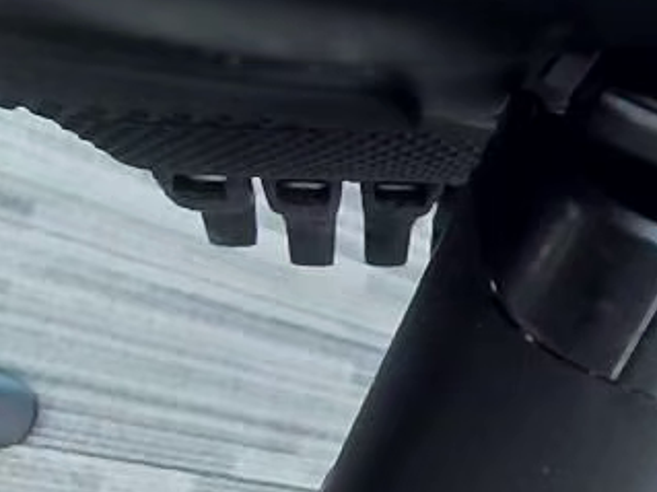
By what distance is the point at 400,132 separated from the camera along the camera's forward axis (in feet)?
0.243

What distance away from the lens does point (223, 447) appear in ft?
1.960

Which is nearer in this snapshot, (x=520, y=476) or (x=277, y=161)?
(x=520, y=476)

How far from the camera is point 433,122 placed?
0.216 feet

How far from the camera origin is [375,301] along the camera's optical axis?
69.7 cm

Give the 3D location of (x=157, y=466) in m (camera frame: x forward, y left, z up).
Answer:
(0.573, 0.161, -0.206)

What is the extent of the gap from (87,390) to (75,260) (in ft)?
0.388

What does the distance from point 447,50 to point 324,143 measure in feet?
0.122

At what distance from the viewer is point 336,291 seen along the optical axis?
2.237ft

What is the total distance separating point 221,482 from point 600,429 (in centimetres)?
59.7

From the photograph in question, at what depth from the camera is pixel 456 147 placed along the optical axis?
0.274ft

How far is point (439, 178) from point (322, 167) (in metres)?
0.019

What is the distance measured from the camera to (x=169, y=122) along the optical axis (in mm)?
80

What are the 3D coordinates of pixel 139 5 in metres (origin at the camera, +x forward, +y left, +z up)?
(0.049, 0.013, 0.016)

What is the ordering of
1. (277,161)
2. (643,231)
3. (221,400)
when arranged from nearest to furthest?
(643,231)
(277,161)
(221,400)

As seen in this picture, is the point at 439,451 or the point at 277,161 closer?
the point at 439,451

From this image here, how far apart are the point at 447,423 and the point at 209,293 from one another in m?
0.596

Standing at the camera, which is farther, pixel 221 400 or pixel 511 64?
pixel 221 400

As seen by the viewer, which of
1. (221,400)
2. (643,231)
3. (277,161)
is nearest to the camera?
(643,231)

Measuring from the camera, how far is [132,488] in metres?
0.561

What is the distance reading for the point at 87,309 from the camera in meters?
0.590

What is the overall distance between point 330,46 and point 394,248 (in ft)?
0.348

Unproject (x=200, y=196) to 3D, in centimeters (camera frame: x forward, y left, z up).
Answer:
(12.4, 2.4, 0.9)
